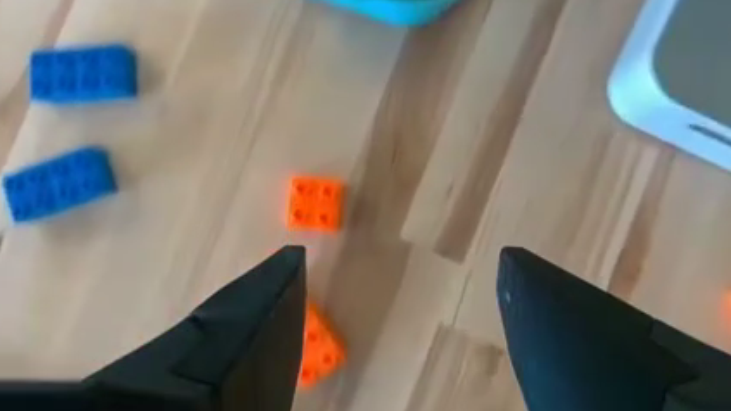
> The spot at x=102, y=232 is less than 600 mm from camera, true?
Yes.
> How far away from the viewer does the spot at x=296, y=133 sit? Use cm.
36
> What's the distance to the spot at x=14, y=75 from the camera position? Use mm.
371
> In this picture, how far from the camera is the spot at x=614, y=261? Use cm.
35
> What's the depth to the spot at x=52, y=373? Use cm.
37
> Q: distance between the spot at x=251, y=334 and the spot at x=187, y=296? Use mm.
316
